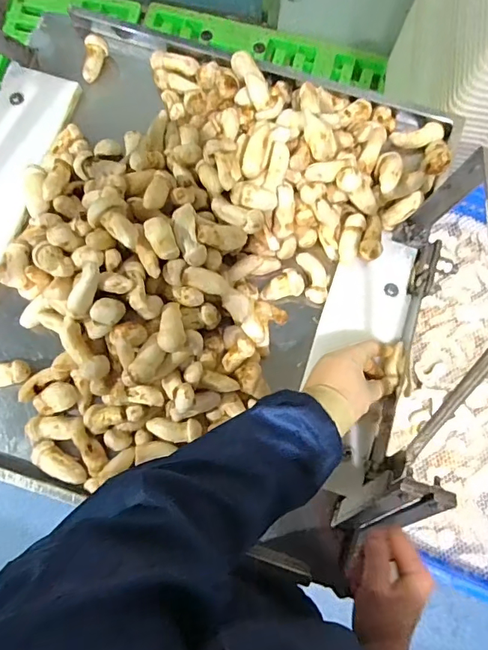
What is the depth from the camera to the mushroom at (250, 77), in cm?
58.0
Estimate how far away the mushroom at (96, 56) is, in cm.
63.1
